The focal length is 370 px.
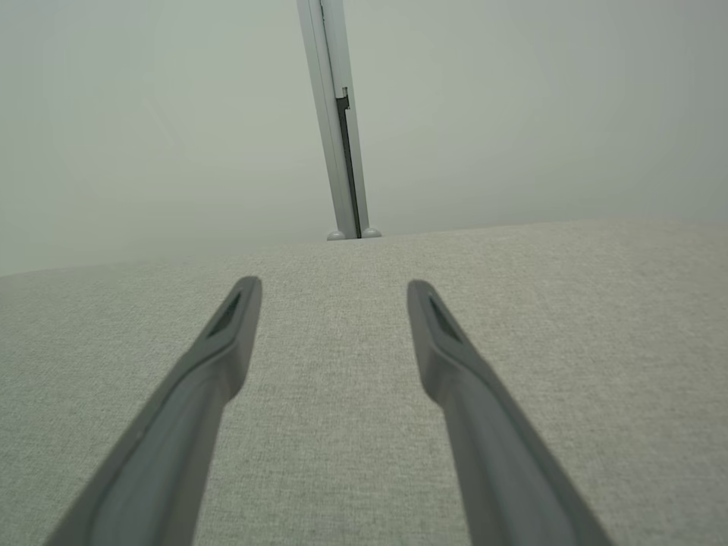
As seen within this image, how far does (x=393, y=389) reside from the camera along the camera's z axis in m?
0.229

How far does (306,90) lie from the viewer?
61.1cm

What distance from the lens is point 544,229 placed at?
0.404 m

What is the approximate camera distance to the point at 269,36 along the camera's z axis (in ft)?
1.884

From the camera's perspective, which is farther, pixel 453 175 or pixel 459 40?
pixel 453 175

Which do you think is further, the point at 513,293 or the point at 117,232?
the point at 117,232

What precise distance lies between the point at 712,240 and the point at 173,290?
52.3 cm

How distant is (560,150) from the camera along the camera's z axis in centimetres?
62.3

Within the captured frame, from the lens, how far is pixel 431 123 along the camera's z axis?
620 mm

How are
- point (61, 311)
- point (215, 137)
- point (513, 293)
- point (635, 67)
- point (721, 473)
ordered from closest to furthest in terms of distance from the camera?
1. point (721, 473)
2. point (513, 293)
3. point (61, 311)
4. point (635, 67)
5. point (215, 137)

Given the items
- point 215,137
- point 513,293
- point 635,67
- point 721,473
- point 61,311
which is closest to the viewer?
point 721,473

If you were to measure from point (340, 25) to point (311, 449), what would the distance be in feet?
1.964

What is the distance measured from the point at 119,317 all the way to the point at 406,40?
546mm

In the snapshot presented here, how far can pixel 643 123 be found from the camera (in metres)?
0.589

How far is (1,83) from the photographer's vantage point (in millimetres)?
640

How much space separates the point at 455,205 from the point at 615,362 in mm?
492

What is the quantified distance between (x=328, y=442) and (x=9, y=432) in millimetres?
223

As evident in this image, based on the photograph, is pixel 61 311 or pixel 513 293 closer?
pixel 513 293

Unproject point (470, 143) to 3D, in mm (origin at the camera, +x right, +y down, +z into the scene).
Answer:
(178, -218, 631)

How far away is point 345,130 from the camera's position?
0.655 meters

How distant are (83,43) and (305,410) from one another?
76.8 cm

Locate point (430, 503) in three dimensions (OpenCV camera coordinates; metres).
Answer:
(0.031, 0.108, 0.174)

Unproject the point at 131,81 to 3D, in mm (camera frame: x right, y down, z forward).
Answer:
(-417, -345, 624)
